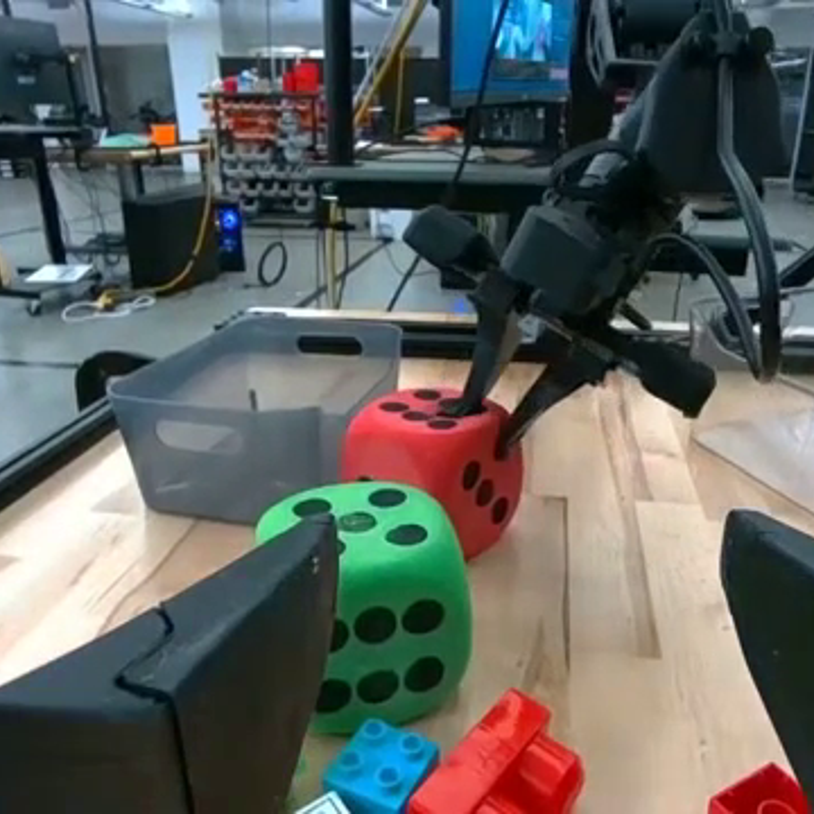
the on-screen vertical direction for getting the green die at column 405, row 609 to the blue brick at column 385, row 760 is down
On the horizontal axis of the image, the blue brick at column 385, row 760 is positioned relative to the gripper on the left.
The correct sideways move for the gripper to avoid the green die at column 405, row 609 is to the right.
